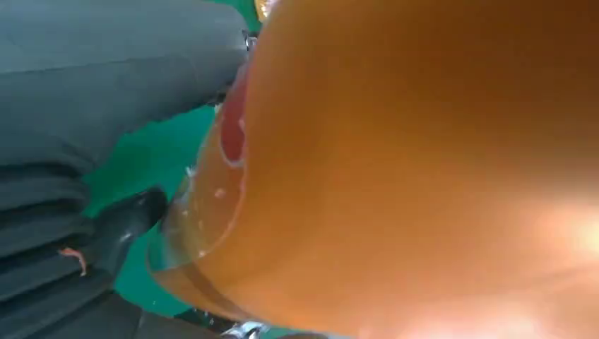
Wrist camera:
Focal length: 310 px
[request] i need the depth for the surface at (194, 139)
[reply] 371 millimetres
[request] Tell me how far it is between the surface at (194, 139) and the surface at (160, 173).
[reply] 60 millimetres
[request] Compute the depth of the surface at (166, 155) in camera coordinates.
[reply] 340 millimetres
